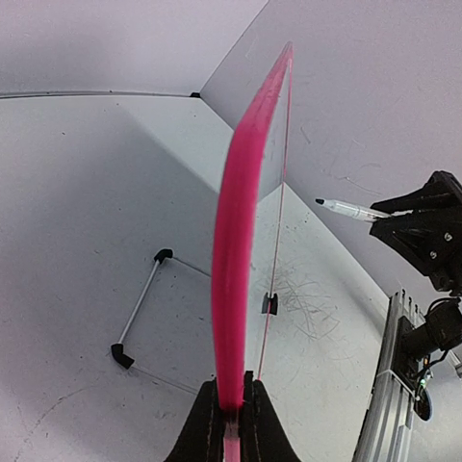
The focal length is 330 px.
Query: Report the distance the marker lies ahead of the fingertips along the gripper's heading. Roughly is fine.
Result: about 15 cm
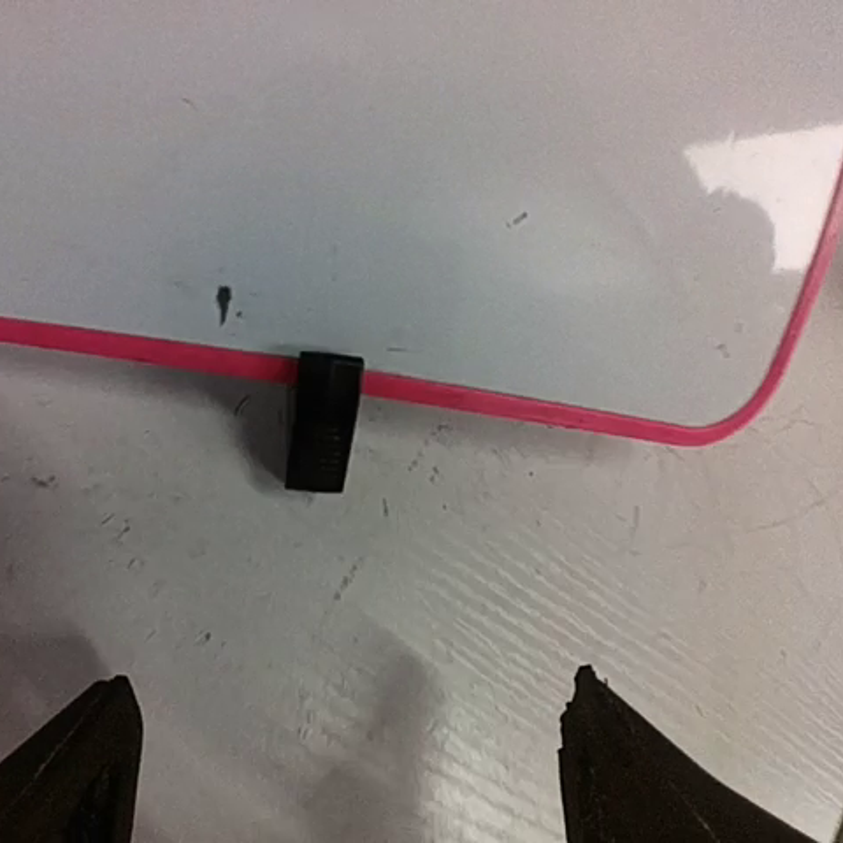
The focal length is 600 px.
Query: Report the distance the whiteboard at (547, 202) lies ahead of the fingertips along the gripper's heading. Roughly is fine.
Result: about 6 cm
